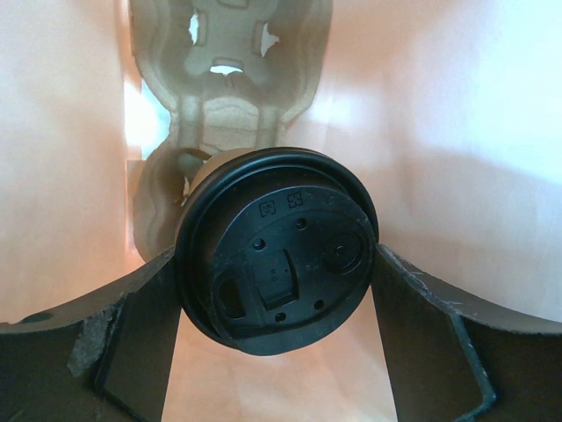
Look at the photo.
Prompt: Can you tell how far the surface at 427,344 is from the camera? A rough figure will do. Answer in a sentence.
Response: The camera is 0.09 meters from the surface at 427,344.

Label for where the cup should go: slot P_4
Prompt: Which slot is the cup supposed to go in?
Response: Slot P_4

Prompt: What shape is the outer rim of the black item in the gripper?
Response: Its outer rim is round.

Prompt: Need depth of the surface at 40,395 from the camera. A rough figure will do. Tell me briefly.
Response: Maybe 0.06 meters.

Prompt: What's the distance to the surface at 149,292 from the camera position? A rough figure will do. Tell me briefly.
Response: Around 0.10 meters.

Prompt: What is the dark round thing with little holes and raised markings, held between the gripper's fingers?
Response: A disposable cup lid

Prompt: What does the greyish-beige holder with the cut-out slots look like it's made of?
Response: It looks like it's made of molded paper pulp.

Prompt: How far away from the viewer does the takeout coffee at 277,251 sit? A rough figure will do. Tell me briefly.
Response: Approximately 0.11 meters.

